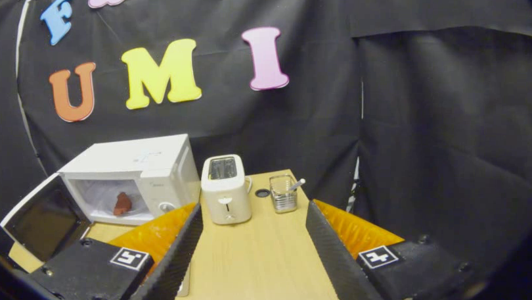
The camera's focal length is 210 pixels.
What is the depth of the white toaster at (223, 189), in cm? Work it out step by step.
Physical size: about 12.8 cm
Endpoints: (201, 193), (247, 186)
Size in the image = sqrt((247 - 201)^2 + (193 - 186)^2) = 47 px
Distance from the camera = focal length * physical size / size in the image = 210 * 12.8 / 47 = 57.2 cm
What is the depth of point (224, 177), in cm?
58.2
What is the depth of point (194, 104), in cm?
87.4
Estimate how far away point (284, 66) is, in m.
0.855
